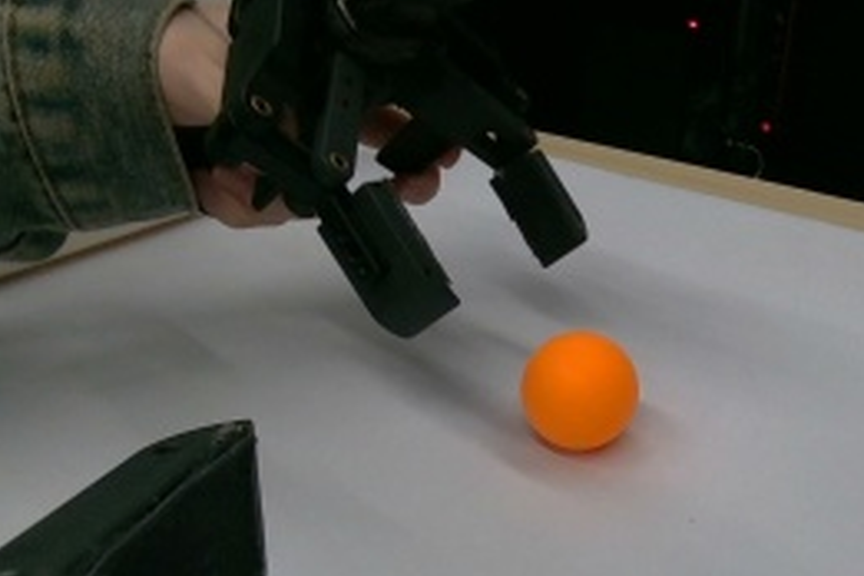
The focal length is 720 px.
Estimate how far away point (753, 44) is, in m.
1.69
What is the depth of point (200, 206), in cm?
27.1
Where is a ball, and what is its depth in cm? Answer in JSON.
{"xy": [584, 392], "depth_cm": 22.9}
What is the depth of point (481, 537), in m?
0.22
